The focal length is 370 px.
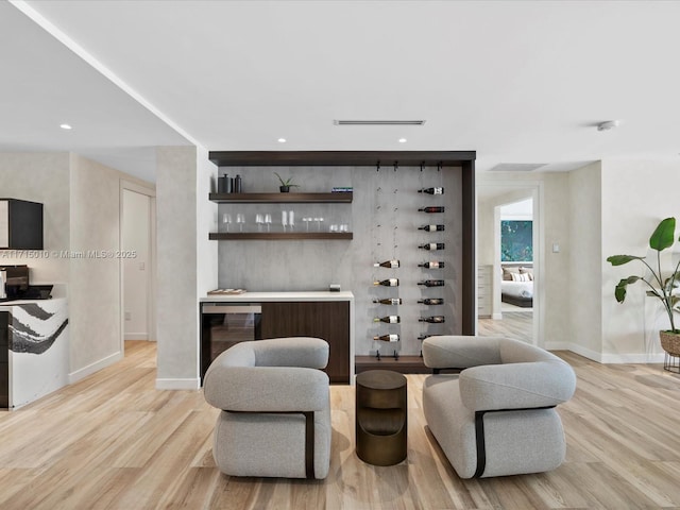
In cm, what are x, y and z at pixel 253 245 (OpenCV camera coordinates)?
(-101, -11, 434)

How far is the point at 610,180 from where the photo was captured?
4461mm

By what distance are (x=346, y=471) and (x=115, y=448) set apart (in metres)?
1.62

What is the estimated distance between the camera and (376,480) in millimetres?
2168

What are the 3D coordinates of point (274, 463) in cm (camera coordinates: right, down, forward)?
(-37, 117, 209)

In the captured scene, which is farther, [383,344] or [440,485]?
[383,344]

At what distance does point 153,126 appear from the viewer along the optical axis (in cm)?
310

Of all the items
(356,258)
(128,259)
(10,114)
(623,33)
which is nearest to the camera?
(623,33)

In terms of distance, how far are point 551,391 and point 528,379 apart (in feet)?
0.50

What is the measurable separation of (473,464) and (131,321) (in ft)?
17.8

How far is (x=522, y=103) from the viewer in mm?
2764

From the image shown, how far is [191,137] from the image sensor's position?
3555mm

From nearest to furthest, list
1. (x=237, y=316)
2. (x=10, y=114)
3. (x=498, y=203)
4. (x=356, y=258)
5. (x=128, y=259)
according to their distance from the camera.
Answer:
(x=10, y=114) → (x=237, y=316) → (x=356, y=258) → (x=128, y=259) → (x=498, y=203)

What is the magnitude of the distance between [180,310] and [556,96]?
3.68 m

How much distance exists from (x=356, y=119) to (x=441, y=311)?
2517 mm

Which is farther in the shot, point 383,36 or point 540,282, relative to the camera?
point 540,282

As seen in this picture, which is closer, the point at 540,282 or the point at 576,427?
the point at 576,427

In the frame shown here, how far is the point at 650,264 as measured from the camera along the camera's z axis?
176 inches

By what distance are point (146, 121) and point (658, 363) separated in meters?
6.03

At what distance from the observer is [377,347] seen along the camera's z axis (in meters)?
4.41

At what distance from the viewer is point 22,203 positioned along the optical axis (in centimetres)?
363

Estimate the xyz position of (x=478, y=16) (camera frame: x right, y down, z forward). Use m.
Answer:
(0.65, -1.12, 1.74)

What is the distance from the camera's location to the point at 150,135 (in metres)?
3.33
